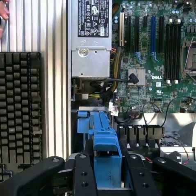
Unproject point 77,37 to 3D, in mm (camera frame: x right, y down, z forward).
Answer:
(-33, -98, 261)

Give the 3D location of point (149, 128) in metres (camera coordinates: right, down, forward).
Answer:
(0.114, 0.067, 0.357)

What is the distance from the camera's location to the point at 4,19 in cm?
40.2

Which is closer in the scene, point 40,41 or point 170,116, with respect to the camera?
point 40,41

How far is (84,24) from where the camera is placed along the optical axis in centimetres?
26.1

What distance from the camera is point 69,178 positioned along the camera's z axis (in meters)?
0.099

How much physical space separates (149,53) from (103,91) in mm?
160

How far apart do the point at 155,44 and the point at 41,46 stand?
0.981ft

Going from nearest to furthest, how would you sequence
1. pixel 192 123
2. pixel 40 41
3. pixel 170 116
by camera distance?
pixel 192 123
pixel 40 41
pixel 170 116

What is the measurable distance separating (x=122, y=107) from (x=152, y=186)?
0.352 meters

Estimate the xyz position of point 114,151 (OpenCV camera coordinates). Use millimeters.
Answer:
(12, 38, 117)

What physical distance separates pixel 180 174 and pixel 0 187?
0.306 feet

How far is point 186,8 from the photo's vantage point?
15.99 inches

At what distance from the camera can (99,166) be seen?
114 millimetres

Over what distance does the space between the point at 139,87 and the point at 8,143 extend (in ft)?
1.219

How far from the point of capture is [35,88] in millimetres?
394

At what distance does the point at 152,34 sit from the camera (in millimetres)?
408

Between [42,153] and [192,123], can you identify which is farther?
[42,153]

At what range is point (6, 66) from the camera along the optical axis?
0.391 m

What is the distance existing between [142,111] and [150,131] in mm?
65

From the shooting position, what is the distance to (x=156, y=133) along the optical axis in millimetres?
357

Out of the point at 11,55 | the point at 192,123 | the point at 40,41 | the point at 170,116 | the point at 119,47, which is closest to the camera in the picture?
the point at 119,47

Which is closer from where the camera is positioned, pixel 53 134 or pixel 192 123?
pixel 192 123
